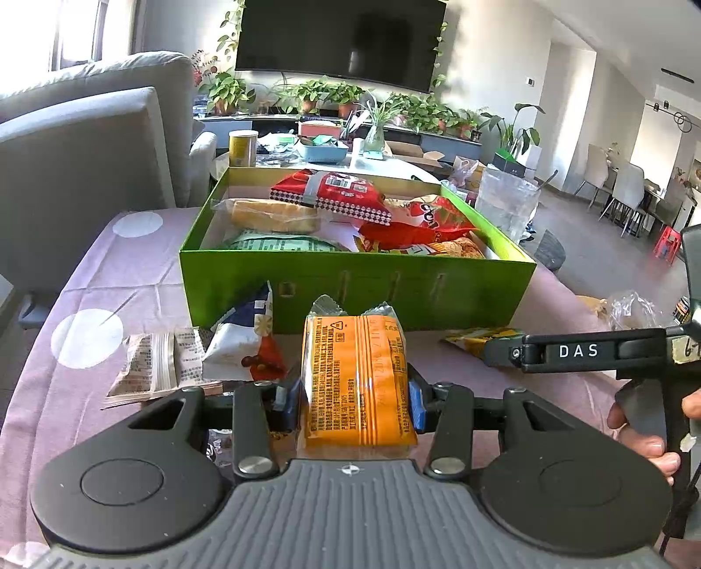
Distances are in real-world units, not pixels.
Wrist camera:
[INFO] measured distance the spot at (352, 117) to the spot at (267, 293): 49.9 inches
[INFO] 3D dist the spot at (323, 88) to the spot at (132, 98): 81.6 inches
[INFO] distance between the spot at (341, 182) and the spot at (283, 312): 4.2 inches
